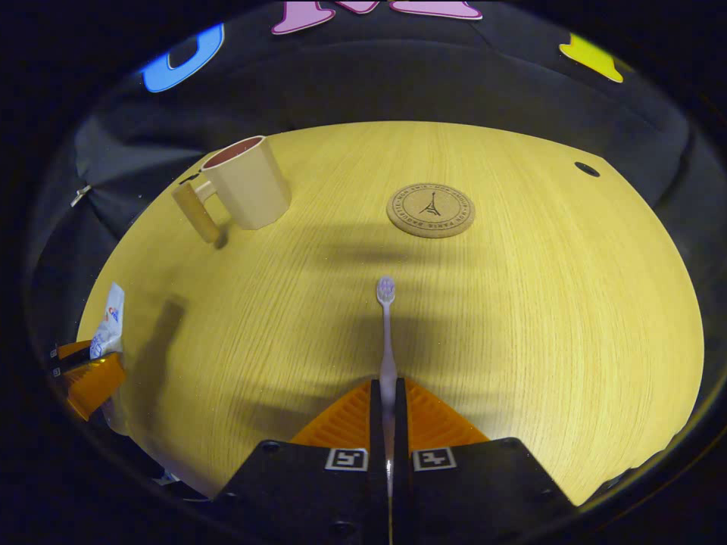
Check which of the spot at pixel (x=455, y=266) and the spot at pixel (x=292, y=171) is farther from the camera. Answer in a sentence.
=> It would be the spot at pixel (x=292, y=171).
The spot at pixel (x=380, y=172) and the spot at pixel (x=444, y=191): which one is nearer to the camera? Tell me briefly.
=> Looks like the spot at pixel (x=444, y=191).
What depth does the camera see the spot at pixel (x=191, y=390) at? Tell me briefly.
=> About 148 millimeters from the camera.
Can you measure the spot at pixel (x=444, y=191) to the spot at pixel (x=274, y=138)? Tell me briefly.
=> Just about 453 millimeters.
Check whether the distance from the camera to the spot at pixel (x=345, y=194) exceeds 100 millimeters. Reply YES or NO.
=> YES
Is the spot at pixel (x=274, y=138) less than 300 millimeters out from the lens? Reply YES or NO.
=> NO
